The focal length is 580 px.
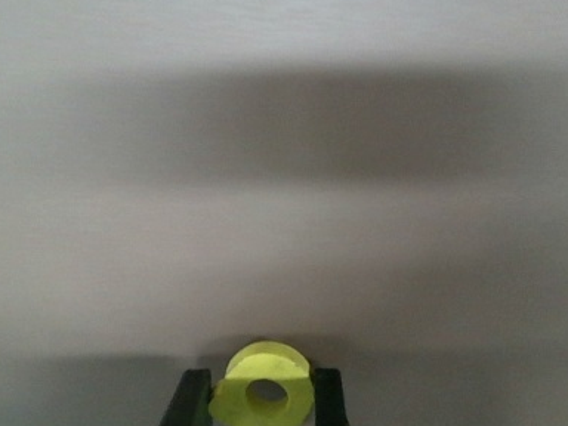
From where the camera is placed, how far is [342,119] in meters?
0.141

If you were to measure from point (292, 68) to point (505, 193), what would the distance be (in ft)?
0.202

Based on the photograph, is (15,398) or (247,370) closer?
(247,370)

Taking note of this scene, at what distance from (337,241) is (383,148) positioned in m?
0.027

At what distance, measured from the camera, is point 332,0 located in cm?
13.3

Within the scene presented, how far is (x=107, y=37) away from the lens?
5.53 inches

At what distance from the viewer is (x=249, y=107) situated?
14.2 cm

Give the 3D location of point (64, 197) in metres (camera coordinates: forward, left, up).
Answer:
(0.153, 0.058, 0.004)

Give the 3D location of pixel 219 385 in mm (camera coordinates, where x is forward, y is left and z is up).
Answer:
(147, 16, -43)

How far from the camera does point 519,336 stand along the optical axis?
15.3cm

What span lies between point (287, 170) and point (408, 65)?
0.039 meters

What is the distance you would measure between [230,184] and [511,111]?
72 millimetres

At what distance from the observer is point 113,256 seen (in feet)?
0.515

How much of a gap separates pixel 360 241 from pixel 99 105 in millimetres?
75

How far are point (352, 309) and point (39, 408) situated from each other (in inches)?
3.85

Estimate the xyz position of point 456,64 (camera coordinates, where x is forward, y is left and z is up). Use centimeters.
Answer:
(13.5, -4.1, 3.6)

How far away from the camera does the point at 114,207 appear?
15.3cm

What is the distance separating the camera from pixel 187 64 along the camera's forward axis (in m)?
0.141

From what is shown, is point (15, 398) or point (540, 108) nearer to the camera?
point (540, 108)

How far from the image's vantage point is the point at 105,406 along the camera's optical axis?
170 millimetres

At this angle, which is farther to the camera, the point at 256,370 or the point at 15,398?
the point at 15,398
